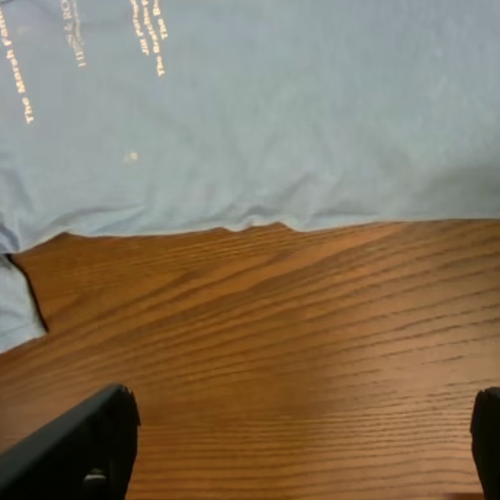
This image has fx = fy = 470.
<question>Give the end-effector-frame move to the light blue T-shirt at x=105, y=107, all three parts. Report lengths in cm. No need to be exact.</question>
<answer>That's 14 cm left, 2 cm up and 26 cm forward.</answer>
